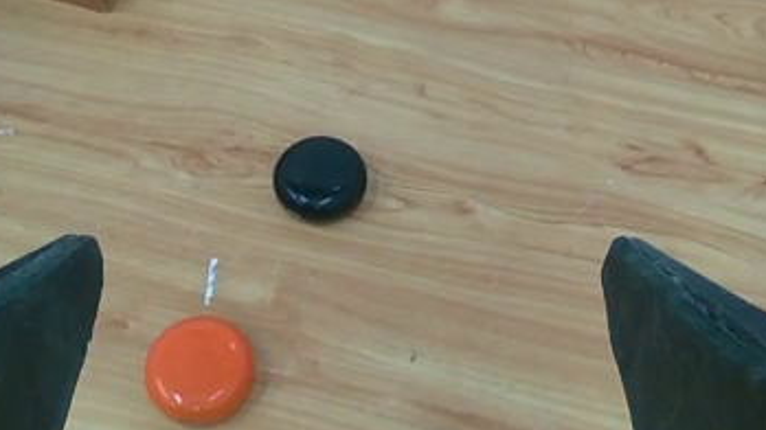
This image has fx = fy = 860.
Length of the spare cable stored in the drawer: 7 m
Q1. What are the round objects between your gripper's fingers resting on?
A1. A wooden-looking surface

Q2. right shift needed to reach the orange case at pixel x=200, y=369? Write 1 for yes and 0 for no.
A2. 0

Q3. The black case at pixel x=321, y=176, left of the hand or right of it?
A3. Left

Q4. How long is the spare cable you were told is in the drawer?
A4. 7 m

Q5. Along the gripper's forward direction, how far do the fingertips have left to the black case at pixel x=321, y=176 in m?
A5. 0.194 m

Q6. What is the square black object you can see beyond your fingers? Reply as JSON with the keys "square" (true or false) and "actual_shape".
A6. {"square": false, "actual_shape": "round"}

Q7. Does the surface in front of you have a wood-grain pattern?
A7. Yes, it does.

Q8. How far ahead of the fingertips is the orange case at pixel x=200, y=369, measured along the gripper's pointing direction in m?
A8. 0.089 m

